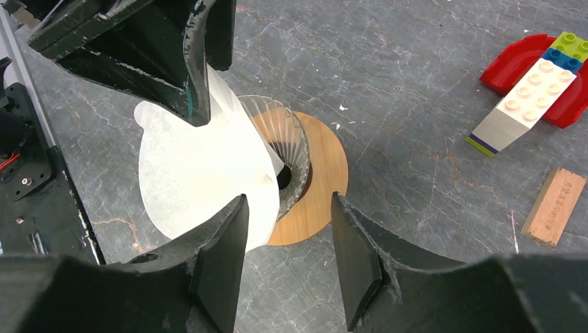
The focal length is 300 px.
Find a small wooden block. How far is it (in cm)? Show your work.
Pixel: (546, 222)
Edge pixels: (537, 240), (569, 171)
Apparent span = √((569 - 537)² + (240 - 171)²) = 76 px
Real span ≈ 7.6 cm
Depth = focal length × real span / apparent span = 300 × 7.6 / 76 = 30.0 cm
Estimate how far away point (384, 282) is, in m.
0.07
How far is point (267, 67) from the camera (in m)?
0.41
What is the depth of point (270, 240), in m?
0.24
